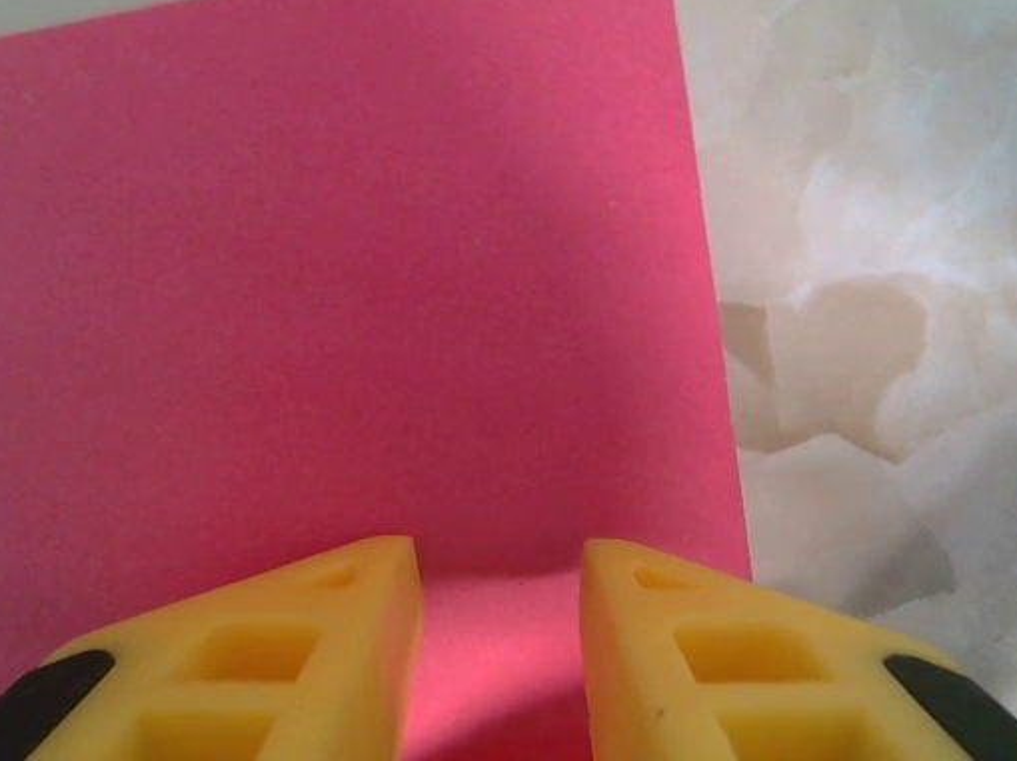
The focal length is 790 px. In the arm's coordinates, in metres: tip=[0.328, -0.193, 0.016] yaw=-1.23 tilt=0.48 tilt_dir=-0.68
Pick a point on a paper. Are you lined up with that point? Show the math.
Paper: at (252, 280)
Spot straight below the gripper: (481, 555)
Gap right in the image ≈ -0.025 m
Gap up in the image ≈ 0.037 m
Image right, in the arm's axes = (cos(yaw), sin(yaw)) = (cos(-1.23), sin(-1.23)) = (0.334, -0.942)
Image up, in the arm's axes = (-sin(yaw), cos(yaw)) = (0.942, 0.334)
Move = gap right × image right + gap up × image up = -0.025 × (0.334, -0.942) + 0.037 × (0.942, 0.334) = (0.027, 0.036) m
Goal = tip + move = (0.328, -0.193) + (0.027, 0.036) = (0.355, -0.157) m
Distance to move = √(0.027² + 0.036²) = 0.045 m
Lined up (within 0.02 m)? 0.045 ≥ 0.02, so no
